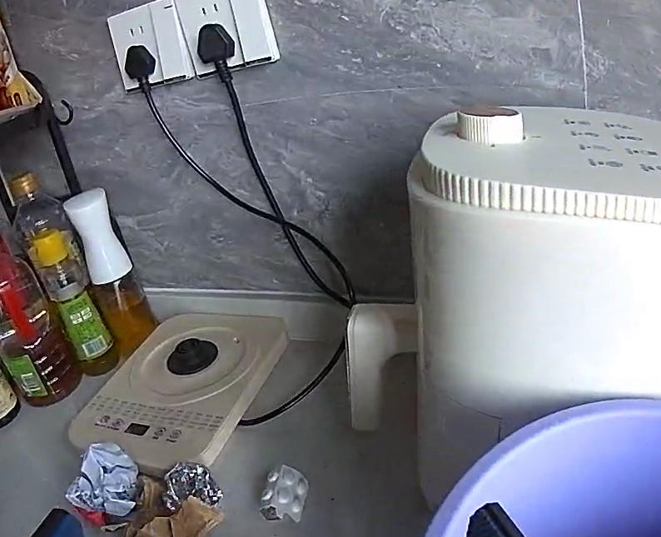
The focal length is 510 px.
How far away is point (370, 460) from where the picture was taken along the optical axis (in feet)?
1.319

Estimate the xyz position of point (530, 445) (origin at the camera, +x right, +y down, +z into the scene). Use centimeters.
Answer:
(8.6, 7.0, 19.4)

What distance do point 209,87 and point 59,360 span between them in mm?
351

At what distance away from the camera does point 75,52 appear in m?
0.493

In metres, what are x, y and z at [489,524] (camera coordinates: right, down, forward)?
(0.035, 0.052, 0.095)

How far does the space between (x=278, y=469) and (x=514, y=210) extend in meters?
0.283

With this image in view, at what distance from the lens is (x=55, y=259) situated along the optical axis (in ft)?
1.673

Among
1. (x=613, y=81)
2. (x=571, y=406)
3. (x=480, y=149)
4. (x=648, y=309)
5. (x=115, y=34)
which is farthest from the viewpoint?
(x=115, y=34)

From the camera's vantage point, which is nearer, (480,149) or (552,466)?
(552,466)

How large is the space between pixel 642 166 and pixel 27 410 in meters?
0.643

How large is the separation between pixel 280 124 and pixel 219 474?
325mm

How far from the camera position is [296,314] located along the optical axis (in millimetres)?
560

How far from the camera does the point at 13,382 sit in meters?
0.543

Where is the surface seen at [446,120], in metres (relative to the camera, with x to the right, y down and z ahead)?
(0.076, -0.098, 0.319)

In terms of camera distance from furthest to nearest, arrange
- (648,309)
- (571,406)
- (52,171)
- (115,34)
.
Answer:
(52,171), (115,34), (571,406), (648,309)

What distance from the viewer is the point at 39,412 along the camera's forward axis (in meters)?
0.521

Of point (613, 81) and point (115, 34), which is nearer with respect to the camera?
point (613, 81)

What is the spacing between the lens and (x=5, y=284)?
0.470 meters

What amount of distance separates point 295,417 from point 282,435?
0.024 metres

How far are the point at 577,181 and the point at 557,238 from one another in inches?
1.11

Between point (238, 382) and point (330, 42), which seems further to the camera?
point (238, 382)

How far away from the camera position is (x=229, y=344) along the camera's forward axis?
1.769ft

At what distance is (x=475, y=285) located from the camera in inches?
8.94
